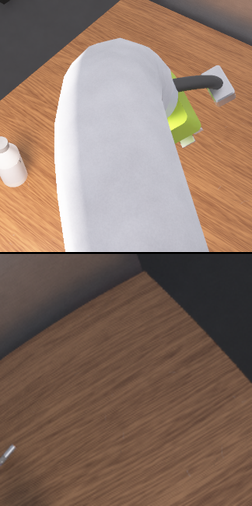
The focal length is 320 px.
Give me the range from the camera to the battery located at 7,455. 0.514 m
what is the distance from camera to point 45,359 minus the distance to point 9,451 0.102 m
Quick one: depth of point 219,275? 1.627 m
